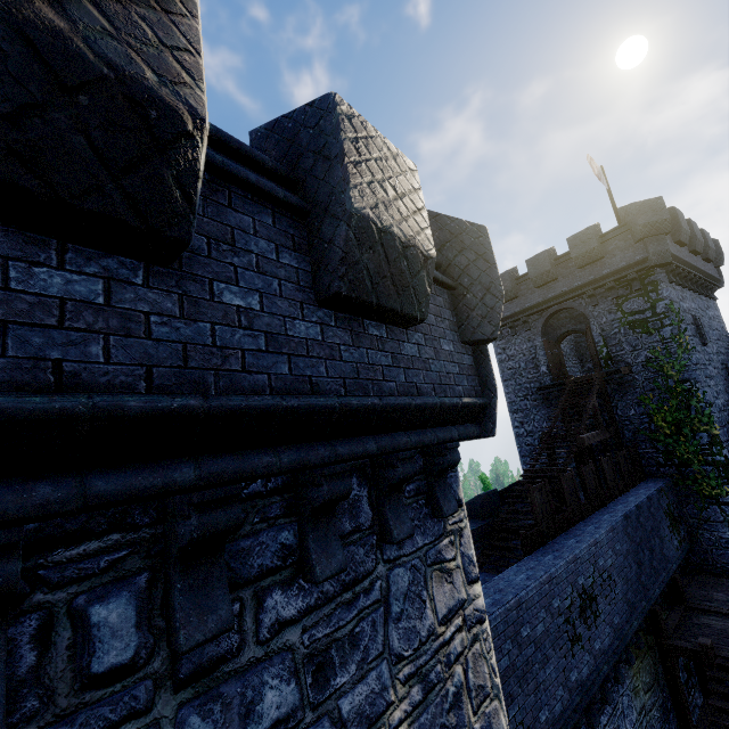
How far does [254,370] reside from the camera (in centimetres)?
241

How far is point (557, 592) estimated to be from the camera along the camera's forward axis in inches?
342

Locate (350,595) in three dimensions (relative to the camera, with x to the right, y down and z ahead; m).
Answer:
(-0.12, 1.99, 3.14)

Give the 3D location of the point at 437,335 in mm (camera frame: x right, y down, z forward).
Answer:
(927, -366, 4598)

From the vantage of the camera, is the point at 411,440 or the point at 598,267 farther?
the point at 598,267

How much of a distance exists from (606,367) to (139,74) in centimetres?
2235

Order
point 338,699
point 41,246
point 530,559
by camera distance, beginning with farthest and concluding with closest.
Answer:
point 530,559 > point 338,699 > point 41,246

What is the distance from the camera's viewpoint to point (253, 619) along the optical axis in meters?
2.48

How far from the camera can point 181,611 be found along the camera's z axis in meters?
2.04

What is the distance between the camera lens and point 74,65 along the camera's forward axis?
1542mm

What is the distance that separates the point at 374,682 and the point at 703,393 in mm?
20059

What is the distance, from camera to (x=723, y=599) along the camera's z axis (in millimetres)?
13633

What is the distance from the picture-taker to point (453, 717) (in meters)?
3.75

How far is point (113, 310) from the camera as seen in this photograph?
1.86 meters

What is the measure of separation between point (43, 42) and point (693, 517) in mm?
23559

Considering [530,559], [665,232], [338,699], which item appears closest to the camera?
[338,699]

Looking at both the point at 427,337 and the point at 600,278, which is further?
the point at 600,278

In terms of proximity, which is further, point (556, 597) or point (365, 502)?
point (556, 597)

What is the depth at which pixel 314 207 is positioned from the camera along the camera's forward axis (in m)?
3.11

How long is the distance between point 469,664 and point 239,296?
472 cm

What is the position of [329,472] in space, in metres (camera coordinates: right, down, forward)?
(-0.27, 0.83, 2.82)

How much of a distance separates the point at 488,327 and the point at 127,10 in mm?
4617

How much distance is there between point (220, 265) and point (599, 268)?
865 inches
